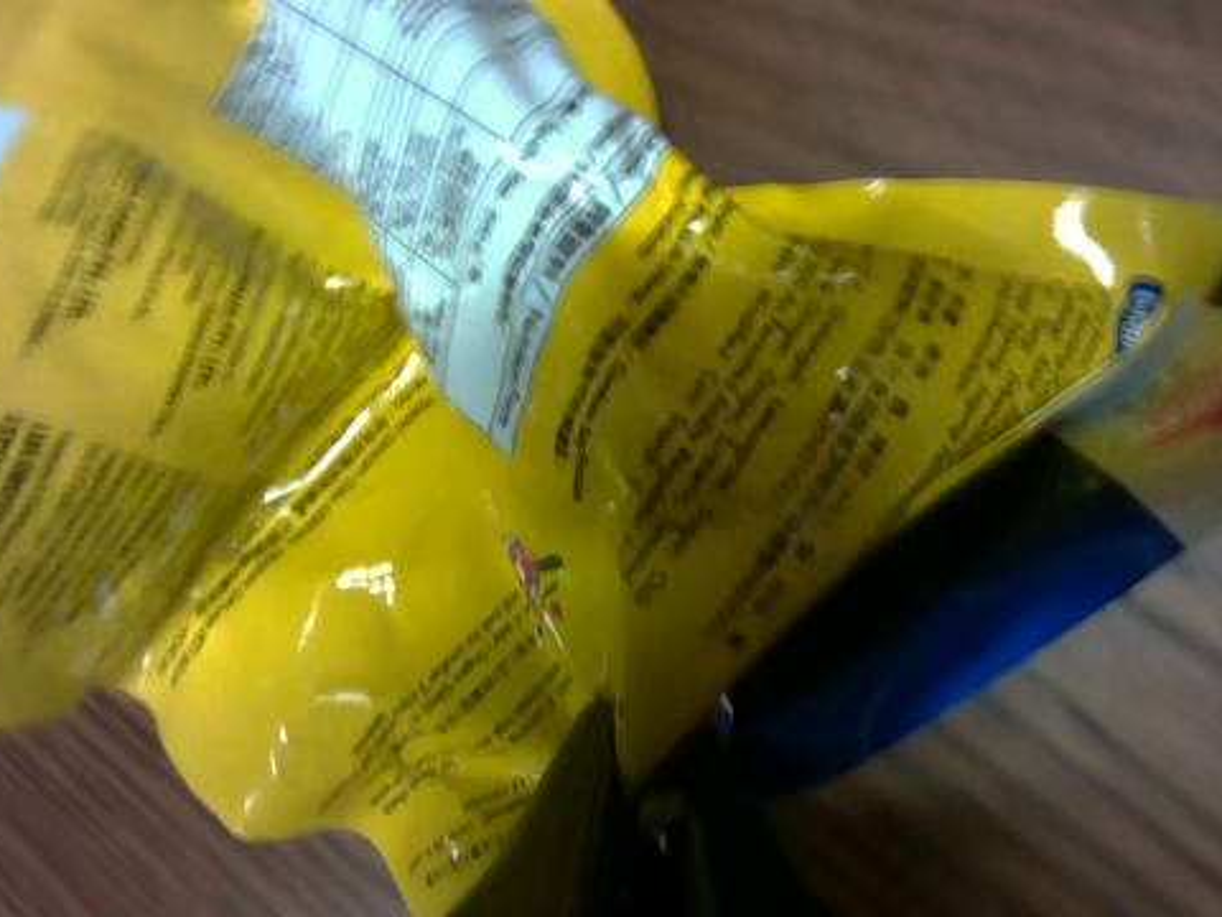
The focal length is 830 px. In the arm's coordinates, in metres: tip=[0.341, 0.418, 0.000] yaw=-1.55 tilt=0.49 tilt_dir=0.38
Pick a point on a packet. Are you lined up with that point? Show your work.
Packet: pixel (334, 497)
Spot straight below the gripper: (645, 758)
Gap right in the picture: about -0.043 m
Gap up in the picture: about 0.029 m
Picture right, in the arm's axes = (cos(yaw), sin(yaw)) = (cos(-1.55), sin(-1.55)) = (0.021, -1.000)
Picture up, in the arm's axes = (-sin(yaw), cos(yaw)) = (1.000, 0.021)
Move = gap right * picture right + gap up * picture up = -0.043 * (0.021, -1.000) + 0.029 * (1.000, 0.021) = (0.028, 0.044) m
Goal = tip + move = (0.341, 0.418) + (0.028, 0.044) = (0.369, 0.462) m
Distance to move = sqrt(0.028^2 + 0.044^2) = 0.052 m
Lined up (within 0.02 m)? 0.052 >= 0.02, so no
